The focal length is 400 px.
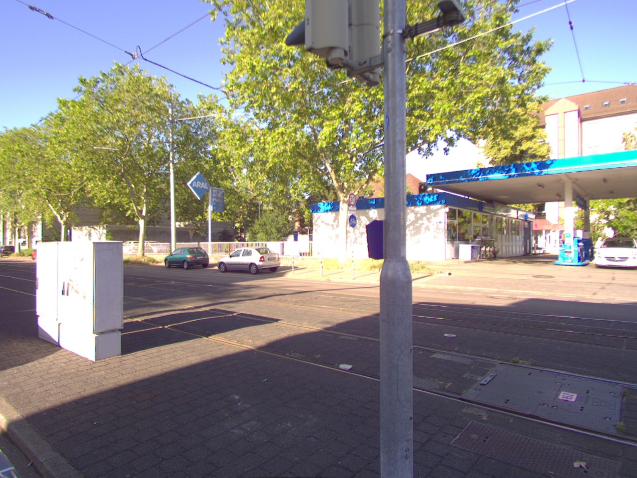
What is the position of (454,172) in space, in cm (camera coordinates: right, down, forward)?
(750, -362, 2277)

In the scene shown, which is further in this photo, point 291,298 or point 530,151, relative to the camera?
point 530,151

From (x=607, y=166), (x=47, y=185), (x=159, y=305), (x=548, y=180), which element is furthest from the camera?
(x=47, y=185)

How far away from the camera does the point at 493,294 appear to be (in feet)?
40.4

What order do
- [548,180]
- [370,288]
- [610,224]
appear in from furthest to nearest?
[610,224], [548,180], [370,288]

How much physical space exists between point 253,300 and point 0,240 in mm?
88104

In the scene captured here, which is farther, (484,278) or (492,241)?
(492,241)

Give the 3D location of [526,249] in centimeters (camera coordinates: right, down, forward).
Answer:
(2175, 107, 4353)

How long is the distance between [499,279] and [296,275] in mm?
9122

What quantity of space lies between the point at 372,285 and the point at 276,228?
16.6 m

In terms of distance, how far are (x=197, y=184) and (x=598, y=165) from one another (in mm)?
24574

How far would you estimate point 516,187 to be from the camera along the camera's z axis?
2500 centimetres

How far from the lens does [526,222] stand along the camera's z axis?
41.3 m

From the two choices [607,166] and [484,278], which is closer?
[484,278]

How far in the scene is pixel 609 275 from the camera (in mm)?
16772

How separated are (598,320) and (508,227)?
30.2m

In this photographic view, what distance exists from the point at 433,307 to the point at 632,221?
144 ft

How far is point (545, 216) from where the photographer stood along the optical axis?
188ft

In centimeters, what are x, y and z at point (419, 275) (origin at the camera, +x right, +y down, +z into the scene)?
(446, 160, 1806)

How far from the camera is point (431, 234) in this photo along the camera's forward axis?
2377cm

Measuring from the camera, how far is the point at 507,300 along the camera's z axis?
10.3 m

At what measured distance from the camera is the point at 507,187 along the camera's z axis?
25.2 m

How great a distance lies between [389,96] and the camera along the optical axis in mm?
1864
